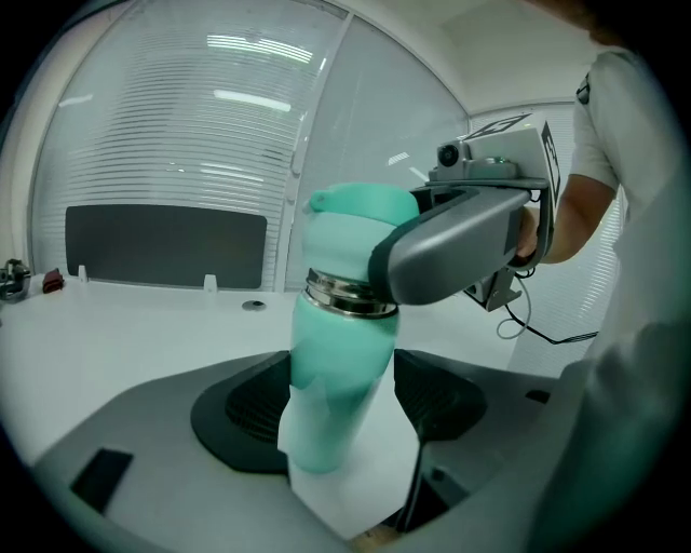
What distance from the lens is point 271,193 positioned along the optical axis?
1.607 feet

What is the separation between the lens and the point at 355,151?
22.83 inches

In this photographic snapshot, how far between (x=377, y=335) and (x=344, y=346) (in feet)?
0.05

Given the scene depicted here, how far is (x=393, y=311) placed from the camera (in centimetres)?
7.4

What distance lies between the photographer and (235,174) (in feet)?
1.37

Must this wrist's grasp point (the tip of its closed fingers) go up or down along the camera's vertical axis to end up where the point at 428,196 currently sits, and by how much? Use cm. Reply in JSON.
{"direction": "up", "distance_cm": 11.6}

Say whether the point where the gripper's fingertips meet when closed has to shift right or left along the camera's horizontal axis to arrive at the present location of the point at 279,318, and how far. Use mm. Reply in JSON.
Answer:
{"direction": "left", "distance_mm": 178}

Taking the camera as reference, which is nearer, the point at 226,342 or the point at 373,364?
the point at 373,364

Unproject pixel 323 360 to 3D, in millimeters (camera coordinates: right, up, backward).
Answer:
(-9, -38, -67)

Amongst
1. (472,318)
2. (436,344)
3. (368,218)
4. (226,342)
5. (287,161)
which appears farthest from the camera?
(472,318)

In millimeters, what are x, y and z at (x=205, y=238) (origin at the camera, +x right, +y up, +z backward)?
(-418, 107, -398)

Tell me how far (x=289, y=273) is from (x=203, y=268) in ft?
0.97

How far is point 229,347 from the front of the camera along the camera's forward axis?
0.831 ft

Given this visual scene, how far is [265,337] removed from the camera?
0.31 meters

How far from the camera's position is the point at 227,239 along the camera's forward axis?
1.419 feet

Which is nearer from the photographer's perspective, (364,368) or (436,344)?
(364,368)

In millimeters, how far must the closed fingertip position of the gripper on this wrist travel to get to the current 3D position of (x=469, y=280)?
87

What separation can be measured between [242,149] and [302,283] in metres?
0.52

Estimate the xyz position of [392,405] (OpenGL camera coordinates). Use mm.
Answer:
(73, -200, -201)

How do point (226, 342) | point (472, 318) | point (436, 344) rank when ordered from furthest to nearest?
1. point (472, 318)
2. point (436, 344)
3. point (226, 342)

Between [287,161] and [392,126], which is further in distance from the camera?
[392,126]

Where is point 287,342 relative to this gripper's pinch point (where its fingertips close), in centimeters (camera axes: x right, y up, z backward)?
(-12.6, -9.1, -20.3)

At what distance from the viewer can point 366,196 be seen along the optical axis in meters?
0.06

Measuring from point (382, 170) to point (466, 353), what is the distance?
771 mm

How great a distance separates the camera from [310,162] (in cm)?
51.7

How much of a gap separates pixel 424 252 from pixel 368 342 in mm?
43

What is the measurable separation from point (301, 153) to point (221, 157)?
0.27m
